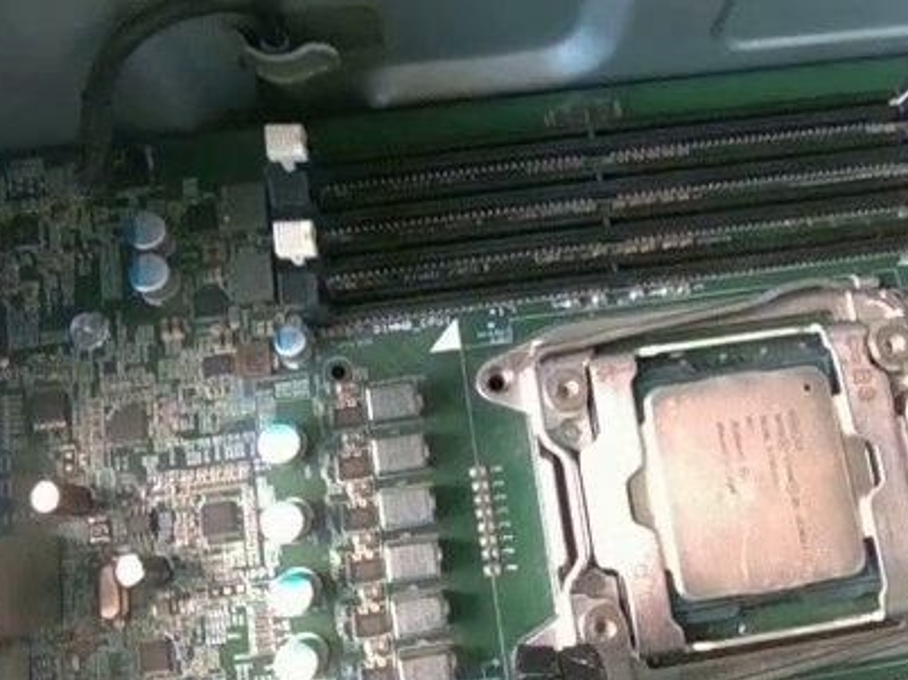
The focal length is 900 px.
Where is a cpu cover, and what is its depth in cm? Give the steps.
Location: (897, 464)
Endpoints: (704, 306), (786, 674)
Apparent size = √((786 − 704)² + (674 − 306)²) = 377 px
Physical size ≈ 7.4 cm
Depth = focal length × physical size ÷ apparent size = 900 × 7.4 ÷ 377 = 17.7 cm
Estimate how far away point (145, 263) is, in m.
0.18
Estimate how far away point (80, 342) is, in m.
0.18
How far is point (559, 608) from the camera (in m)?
0.17
